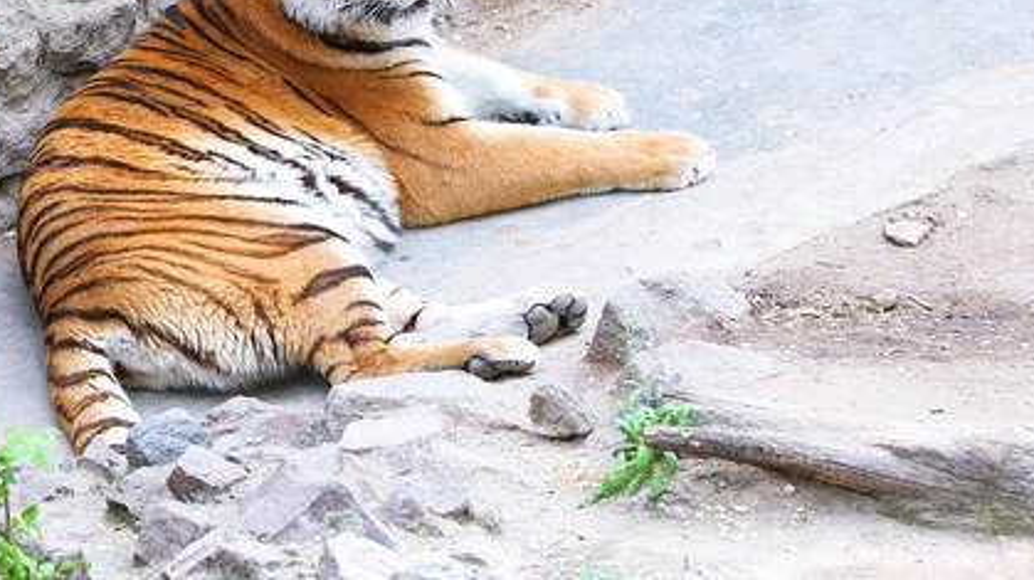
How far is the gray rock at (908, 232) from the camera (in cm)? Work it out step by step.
Edge pixels: (881, 231), (933, 231)
Actual span ≈ 11.9 cm
Span in pixels = 933 - 881 = 52 px
Focal length ≈ 4450 px
Distance from the camera = focal length · actual span / span in pixels = 4450 · 11.9 / 52 = 1018.4 cm
